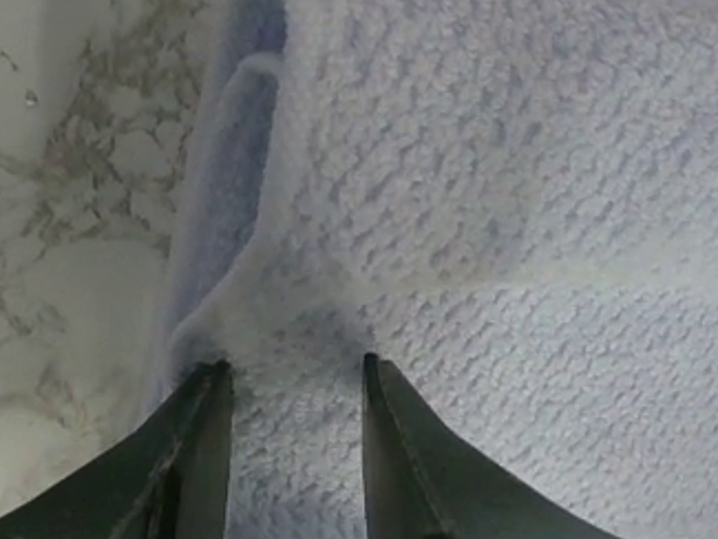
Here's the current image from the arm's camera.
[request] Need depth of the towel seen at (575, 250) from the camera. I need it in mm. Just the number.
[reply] 150
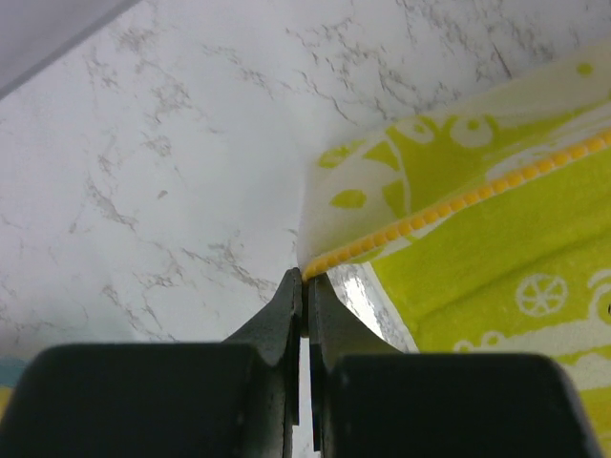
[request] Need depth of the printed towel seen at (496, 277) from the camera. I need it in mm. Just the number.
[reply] 265
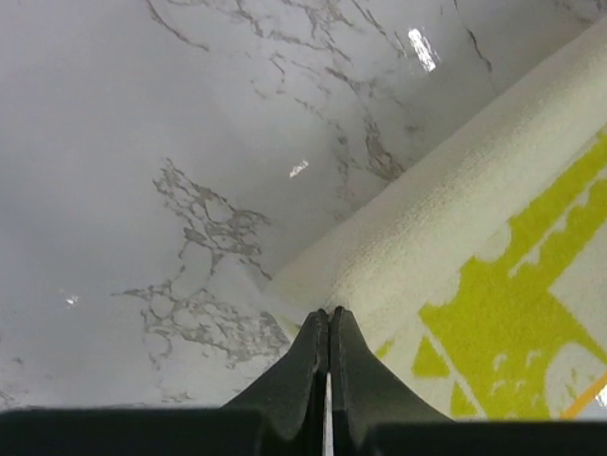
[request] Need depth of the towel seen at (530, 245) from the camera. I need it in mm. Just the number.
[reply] 259
